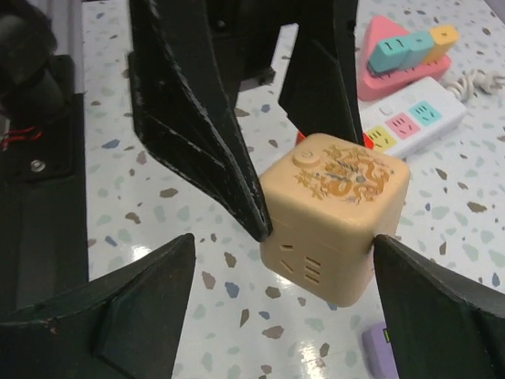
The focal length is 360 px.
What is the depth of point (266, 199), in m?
0.155
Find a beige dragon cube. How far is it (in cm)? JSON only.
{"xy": [335, 194], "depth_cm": 14.7}
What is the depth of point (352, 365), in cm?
34.3
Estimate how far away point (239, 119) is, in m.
0.477
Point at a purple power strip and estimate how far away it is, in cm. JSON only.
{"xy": [375, 338], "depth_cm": 32.8}
